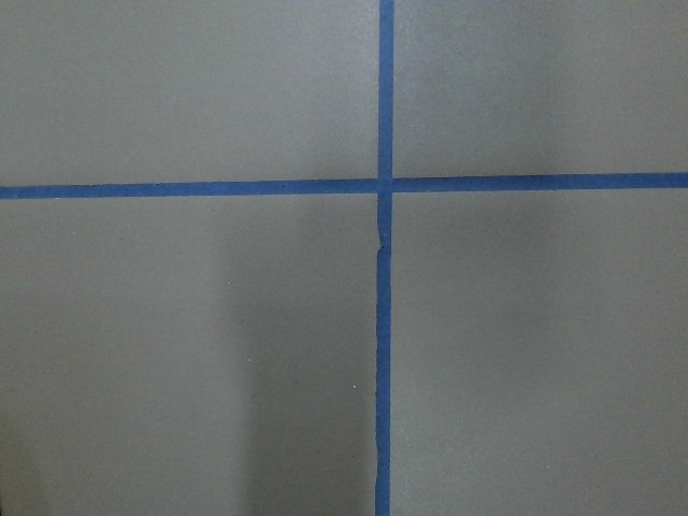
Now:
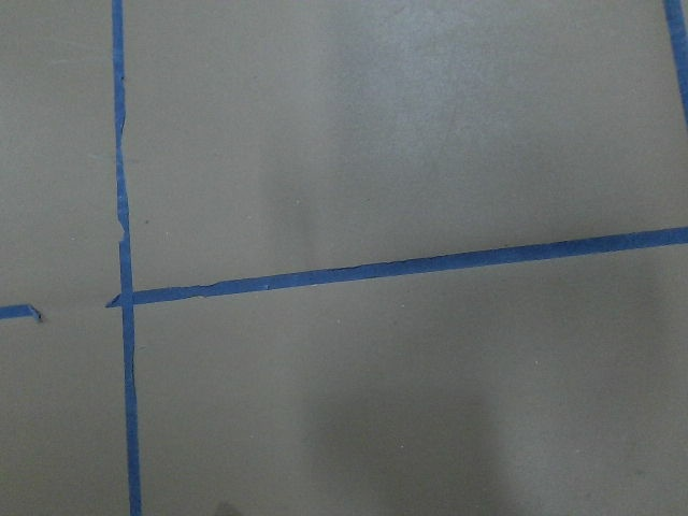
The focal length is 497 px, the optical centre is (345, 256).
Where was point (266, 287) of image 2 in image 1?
[17, 196]
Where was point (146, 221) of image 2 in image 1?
out of view
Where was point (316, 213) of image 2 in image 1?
[67, 132]
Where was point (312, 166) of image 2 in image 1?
[68, 87]
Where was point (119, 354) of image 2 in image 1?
out of view
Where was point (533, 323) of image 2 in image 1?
[234, 250]
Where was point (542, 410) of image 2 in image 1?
[231, 325]
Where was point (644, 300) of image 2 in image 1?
[324, 239]
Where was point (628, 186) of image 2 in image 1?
[326, 138]
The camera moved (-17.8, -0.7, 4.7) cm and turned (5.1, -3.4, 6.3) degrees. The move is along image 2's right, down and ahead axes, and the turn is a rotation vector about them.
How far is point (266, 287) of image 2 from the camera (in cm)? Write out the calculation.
In image 1: (17, 196)
Lens distortion: small
Without the rotation = (17, 196) rotated by (-5.1, 3.4, -6.3) degrees = (57, 275)
Shift in x = 57 − 266 = -209 px
Pixels from centre = 57 − 345 = -288 px
Depth = (focal length × move right − pixels from centre × move ahead) / shift = (497 × (-17.8) − (-288) × 4.7) / (-209) = (-8846.6 − (-1353.6)) / (-209) = -7493 / (-209) = 35.9 cm
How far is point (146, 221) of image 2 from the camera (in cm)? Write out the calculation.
In image 1: out of view, so can't triangulate
Depth by eye ≈ 38.3 cm
